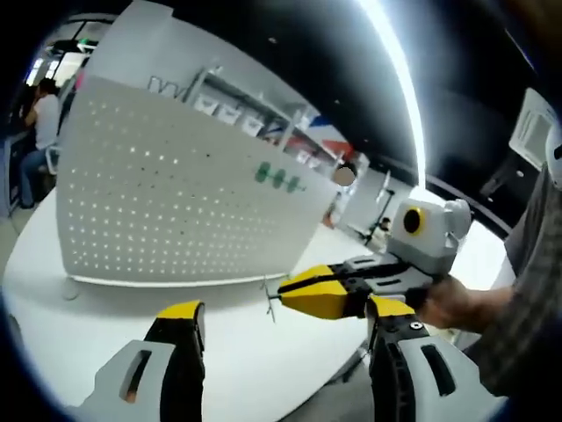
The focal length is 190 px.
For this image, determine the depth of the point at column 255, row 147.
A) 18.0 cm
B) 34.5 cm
B) 34.5 cm
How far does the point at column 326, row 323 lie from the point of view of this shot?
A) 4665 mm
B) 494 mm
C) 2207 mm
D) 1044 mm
B) 494 mm
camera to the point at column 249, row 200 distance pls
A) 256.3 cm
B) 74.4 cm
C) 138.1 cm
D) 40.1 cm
D) 40.1 cm
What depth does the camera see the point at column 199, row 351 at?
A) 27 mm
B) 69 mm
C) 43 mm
B) 69 mm
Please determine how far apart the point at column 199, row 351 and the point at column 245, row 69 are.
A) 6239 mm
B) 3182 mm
B) 3182 mm
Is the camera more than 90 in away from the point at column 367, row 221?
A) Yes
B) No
A) Yes
